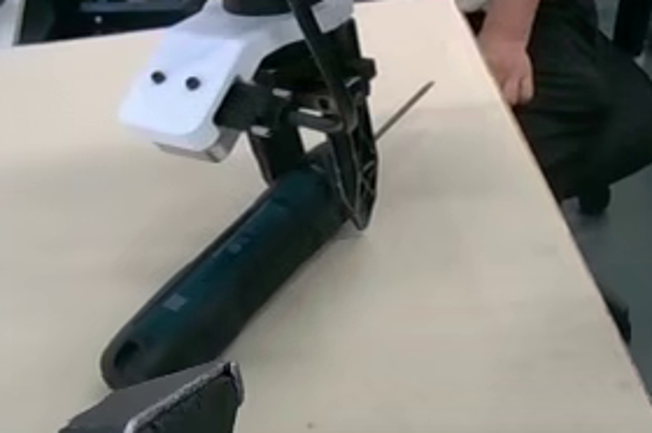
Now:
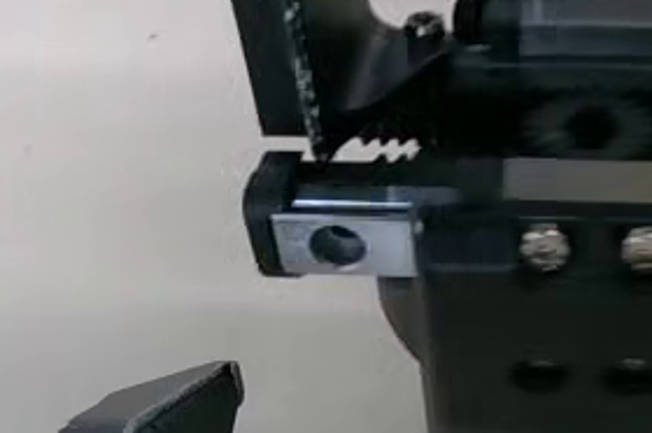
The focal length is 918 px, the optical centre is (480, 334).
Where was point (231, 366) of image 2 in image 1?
on the gripper
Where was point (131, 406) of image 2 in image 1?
on the gripper
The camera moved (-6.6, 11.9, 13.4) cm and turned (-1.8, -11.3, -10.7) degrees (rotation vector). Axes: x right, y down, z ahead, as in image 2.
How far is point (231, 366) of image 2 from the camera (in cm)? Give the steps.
In image 1: it moves with the camera, so can't triangulate
Depth by eye: about 10.0 cm
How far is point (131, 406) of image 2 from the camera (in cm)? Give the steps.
In image 1: it moves with the camera, so can't triangulate
Depth by eye: about 8.2 cm
